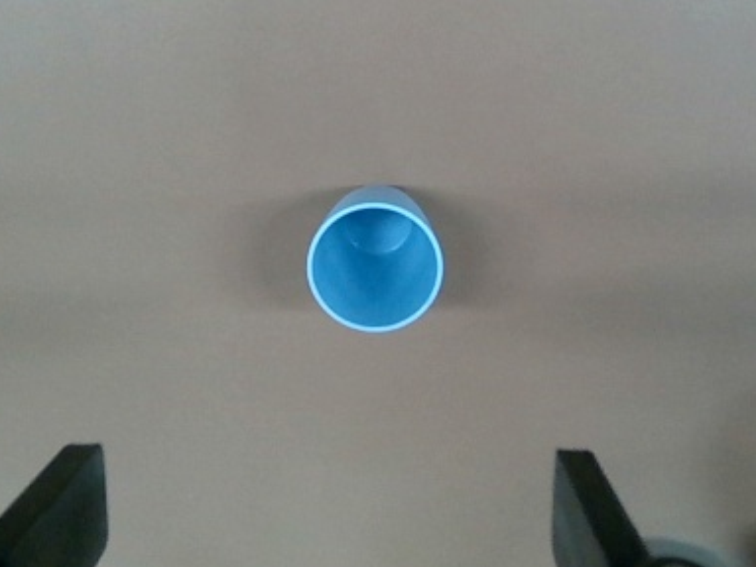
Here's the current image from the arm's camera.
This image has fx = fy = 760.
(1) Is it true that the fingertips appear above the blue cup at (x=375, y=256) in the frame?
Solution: No.
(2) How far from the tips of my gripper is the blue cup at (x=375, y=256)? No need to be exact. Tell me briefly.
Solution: Roughly 375 millimetres.
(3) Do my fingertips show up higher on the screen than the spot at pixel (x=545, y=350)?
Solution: No.
